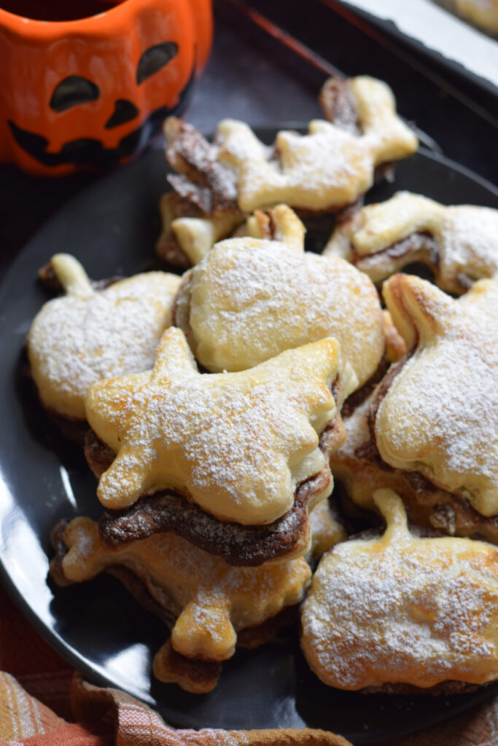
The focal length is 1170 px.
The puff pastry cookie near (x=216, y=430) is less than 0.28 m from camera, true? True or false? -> False.
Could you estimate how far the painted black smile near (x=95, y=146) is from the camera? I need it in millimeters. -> 482
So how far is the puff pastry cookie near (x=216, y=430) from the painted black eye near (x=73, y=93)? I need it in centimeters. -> 16.1
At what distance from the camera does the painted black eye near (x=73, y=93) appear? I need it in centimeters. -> 45.3
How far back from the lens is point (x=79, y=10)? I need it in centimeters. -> 47.4
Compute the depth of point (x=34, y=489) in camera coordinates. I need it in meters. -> 0.430
